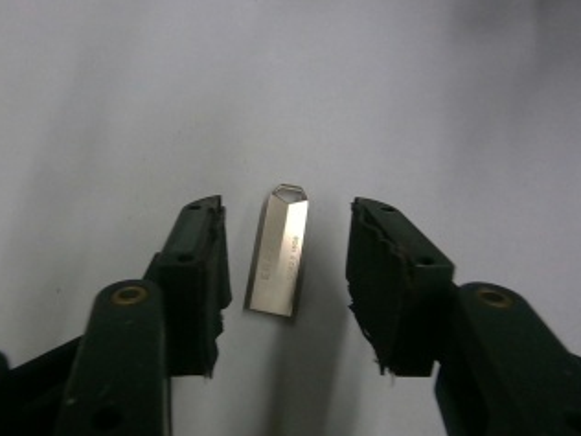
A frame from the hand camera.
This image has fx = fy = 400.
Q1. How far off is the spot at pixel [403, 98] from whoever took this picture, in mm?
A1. Relative to the camera, the spot at pixel [403, 98] sits at a depth of 138 millimetres.

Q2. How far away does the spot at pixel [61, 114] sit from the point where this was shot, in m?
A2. From where the picture was taken, the spot at pixel [61, 114] is about 0.125 metres away.

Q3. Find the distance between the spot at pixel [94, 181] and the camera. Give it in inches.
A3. In camera coordinates, the spot at pixel [94, 181] has a depth of 4.7 inches.

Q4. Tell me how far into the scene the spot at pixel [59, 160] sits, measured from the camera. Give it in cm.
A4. The estimated depth of the spot at pixel [59, 160] from the camera is 12.1 centimetres.

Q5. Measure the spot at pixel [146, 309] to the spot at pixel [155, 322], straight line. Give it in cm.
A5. Measured in 3D, the distance from the spot at pixel [146, 309] to the spot at pixel [155, 322] is 0.4 centimetres.

